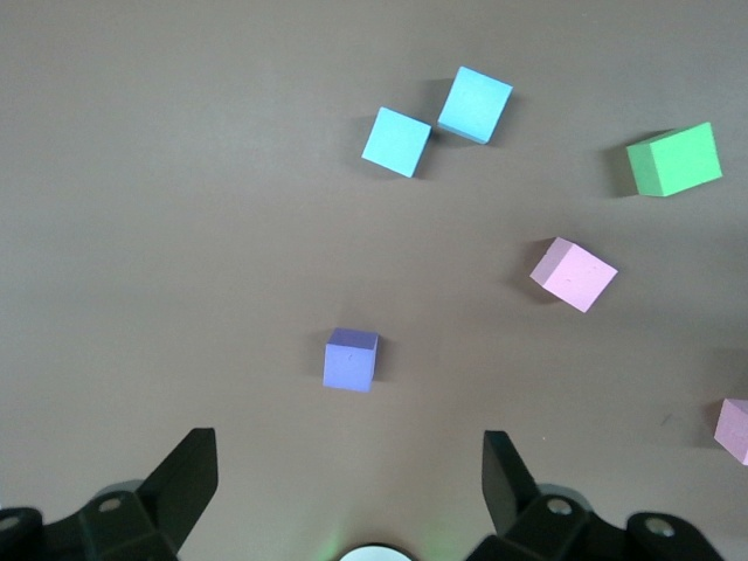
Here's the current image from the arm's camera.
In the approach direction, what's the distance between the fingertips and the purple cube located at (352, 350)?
0.403 metres
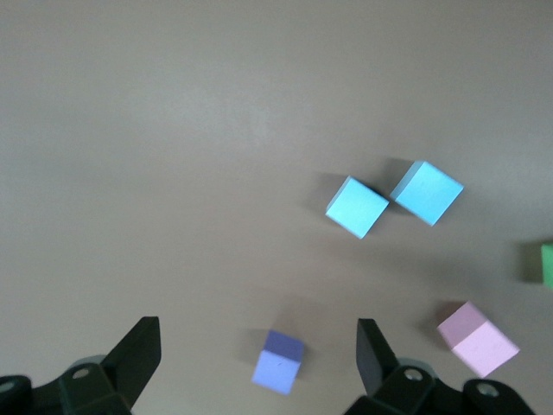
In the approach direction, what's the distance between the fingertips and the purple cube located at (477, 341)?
0.276 metres
